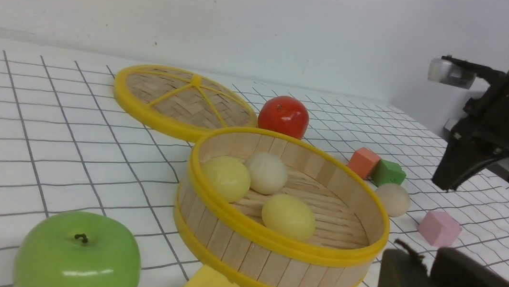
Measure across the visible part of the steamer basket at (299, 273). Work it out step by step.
True span ≈ 20.1 cm
Edges: (190, 158), (365, 275)
Apparent span = √((365 − 190)² + (275 − 158)²) = 211 px
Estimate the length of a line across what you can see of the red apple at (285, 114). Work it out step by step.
True span ≈ 7.3 cm
Edges: (262, 108), (308, 121)
Apparent span = √((308 − 262)² + (121 − 108)²) = 48 px
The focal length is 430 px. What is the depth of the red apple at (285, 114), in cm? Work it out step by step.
Distance from the camera = focal length × true span ÷ apparent span = 430 × 7.3 ÷ 48 = 65.4 cm
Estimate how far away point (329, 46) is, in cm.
94.6
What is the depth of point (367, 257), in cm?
39.0
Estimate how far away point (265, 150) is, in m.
0.542
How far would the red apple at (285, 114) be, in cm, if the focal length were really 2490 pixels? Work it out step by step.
Distance from the camera = focal length × true span ÷ apparent span = 2490 × 7.3 ÷ 48 = 378.7 cm
